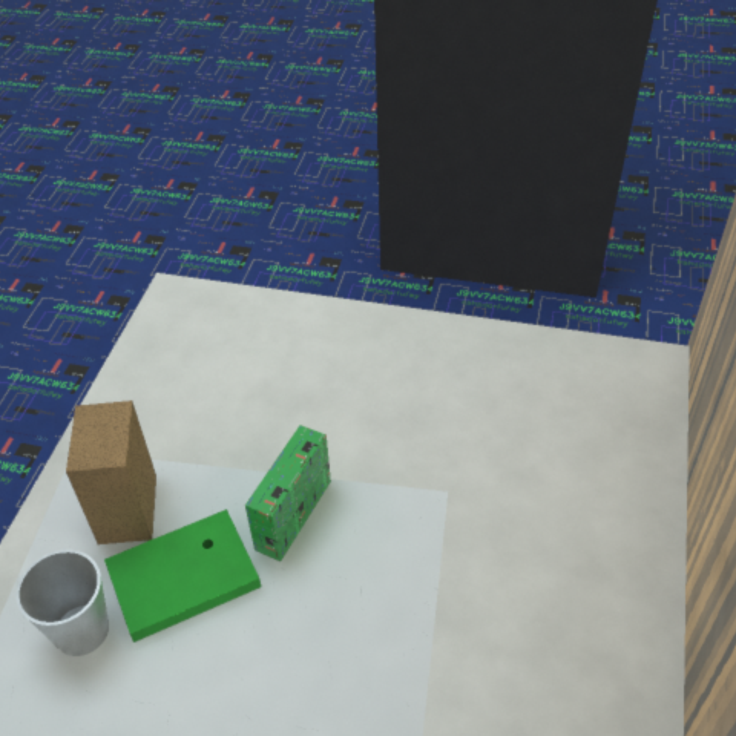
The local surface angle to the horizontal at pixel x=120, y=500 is 90°.
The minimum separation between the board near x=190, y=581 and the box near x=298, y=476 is 1.0 cm.
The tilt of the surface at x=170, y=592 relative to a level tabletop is 0°.
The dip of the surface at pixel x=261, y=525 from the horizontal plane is 90°.
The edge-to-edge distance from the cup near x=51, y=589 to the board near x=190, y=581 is 1.4 cm.
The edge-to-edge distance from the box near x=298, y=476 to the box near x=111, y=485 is 11.7 cm.
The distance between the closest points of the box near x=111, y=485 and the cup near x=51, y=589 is 6.2 cm.
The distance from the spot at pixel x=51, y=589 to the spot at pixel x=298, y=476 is 27.7 cm.
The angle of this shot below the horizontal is 47°.
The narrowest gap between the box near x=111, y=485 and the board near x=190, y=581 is 1.1 cm.
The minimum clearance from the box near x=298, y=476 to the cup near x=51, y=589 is 15.7 cm.
